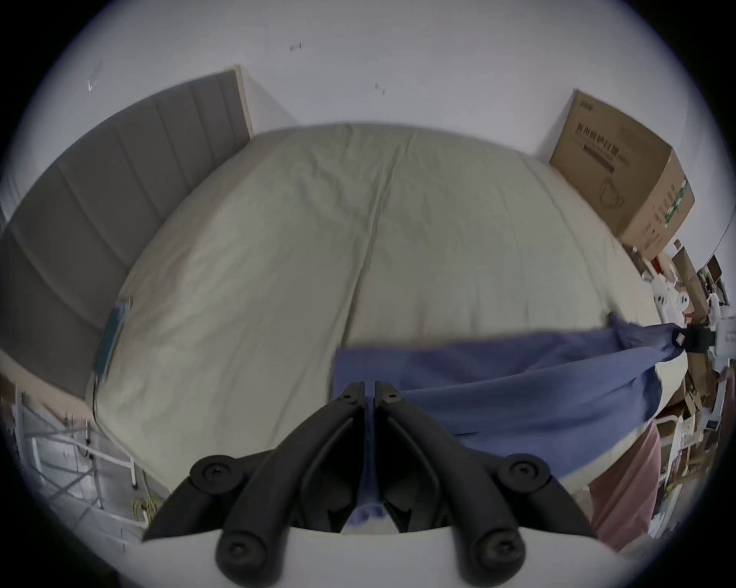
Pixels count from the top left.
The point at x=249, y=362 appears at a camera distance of 8.5 inches.
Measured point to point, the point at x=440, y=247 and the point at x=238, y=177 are 21.3 inches apart.
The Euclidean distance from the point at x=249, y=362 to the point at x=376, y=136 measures 29.5 inches.
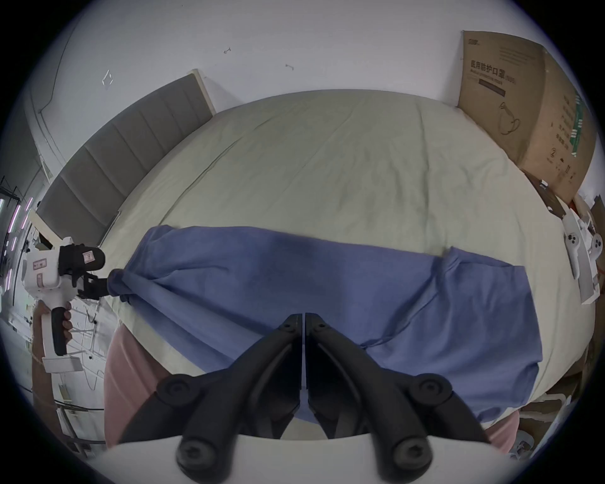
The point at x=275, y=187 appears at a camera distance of 11.4 inches.
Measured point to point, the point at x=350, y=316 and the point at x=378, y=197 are 6.8 inches apart.
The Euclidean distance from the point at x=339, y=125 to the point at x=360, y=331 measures 18.0 inches.
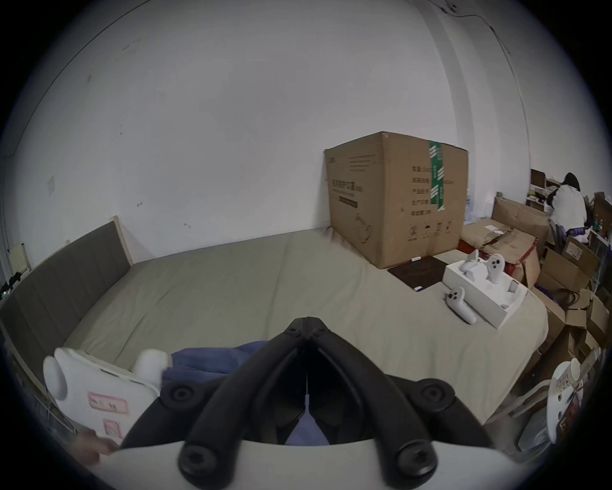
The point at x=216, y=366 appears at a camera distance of 12.6 inches.
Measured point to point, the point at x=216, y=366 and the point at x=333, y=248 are 26.9 inches apart.
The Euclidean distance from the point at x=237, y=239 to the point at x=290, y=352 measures 43.3 inches.
